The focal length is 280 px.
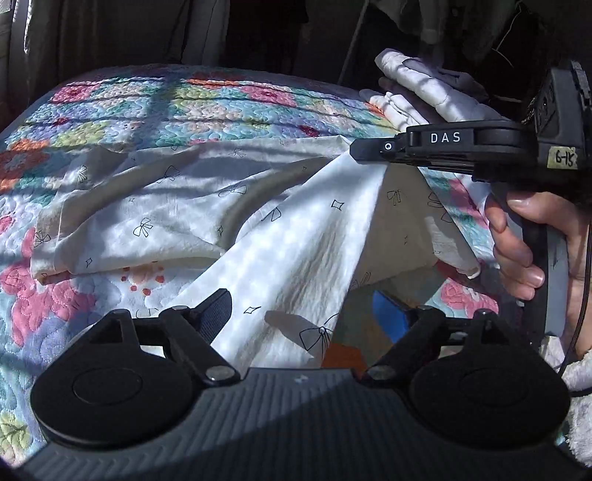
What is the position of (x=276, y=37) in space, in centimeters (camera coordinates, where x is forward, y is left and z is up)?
(100.1, 9.9, 83.6)

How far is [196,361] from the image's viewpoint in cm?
6.4

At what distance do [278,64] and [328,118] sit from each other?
66.8 centimetres

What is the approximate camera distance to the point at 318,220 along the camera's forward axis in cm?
19.4

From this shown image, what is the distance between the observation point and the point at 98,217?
0.272 metres

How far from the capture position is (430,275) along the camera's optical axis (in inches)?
14.45

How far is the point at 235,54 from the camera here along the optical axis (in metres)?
1.010

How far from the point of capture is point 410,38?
39.43 inches

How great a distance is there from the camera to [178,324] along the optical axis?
0.279ft

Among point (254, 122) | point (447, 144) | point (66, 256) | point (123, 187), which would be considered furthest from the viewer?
point (254, 122)

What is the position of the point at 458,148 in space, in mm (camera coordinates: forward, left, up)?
(138, -94, 47)

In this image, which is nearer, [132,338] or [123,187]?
[132,338]

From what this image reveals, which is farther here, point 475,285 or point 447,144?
point 475,285

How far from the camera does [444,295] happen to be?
1.139 ft

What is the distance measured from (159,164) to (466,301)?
19.60 inches

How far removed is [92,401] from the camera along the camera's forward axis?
3.9 centimetres

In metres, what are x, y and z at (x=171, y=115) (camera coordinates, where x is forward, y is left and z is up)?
(0.501, 0.268, 0.236)

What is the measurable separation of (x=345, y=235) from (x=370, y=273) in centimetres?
13.9

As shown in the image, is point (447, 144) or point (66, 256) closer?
point (447, 144)

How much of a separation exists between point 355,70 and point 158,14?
1028mm

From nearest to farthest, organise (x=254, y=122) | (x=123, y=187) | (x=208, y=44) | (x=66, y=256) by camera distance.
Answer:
(x=66, y=256), (x=123, y=187), (x=254, y=122), (x=208, y=44)

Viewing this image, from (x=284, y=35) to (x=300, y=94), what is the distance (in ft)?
1.707

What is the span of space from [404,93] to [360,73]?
61.4 centimetres
